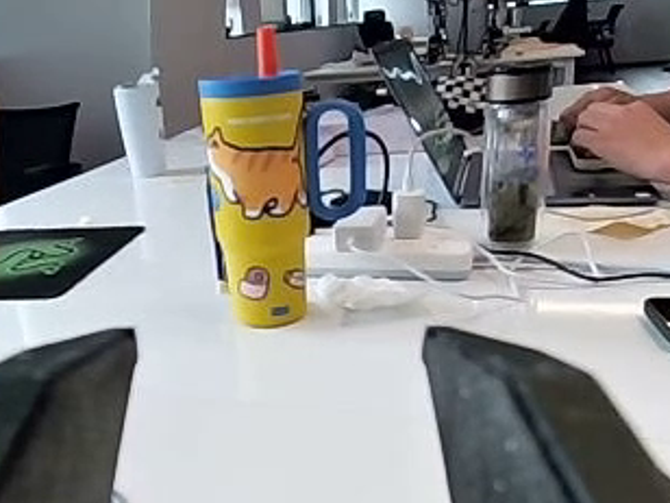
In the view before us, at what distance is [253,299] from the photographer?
21.78 inches

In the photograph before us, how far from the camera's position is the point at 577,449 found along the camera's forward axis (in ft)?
0.21

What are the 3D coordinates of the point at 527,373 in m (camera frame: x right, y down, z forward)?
(0.021, 0.013, 0.073)

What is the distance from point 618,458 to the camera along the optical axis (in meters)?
0.06

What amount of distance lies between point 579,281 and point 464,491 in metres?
0.58

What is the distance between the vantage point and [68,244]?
0.85 metres

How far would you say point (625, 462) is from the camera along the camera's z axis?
62mm

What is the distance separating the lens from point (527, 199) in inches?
28.38

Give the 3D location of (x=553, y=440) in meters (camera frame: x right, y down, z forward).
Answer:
(0.021, 0.018, 0.064)

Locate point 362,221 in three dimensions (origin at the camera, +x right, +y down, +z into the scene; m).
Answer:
(0.026, -0.029, 0.668)

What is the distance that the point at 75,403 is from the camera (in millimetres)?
71

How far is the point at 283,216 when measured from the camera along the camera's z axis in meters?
0.54

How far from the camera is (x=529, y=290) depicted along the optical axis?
612mm
